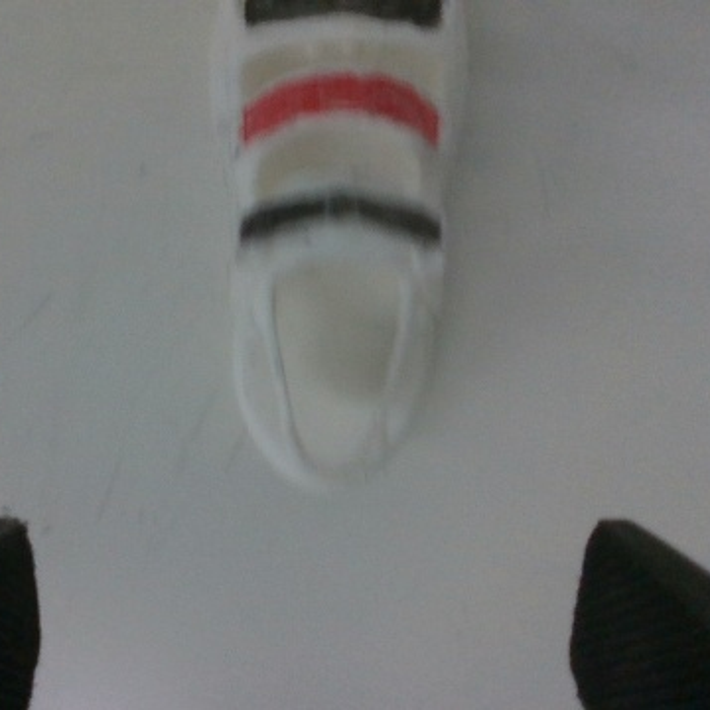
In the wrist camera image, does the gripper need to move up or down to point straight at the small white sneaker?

Up

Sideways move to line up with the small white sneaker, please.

1.2 centimeters right

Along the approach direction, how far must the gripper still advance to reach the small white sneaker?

Around 8.6 centimeters

